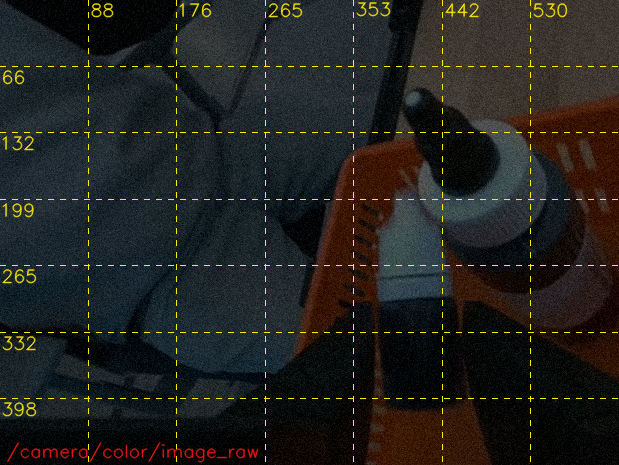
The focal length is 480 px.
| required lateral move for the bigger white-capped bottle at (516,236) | right |
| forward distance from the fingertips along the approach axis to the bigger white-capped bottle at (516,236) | 0.3 inches |
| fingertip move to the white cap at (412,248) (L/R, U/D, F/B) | left 0.1 inches, up 0.8 inches, back 0.2 inches |
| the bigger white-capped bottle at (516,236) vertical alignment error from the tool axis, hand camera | up 0.7 inches |
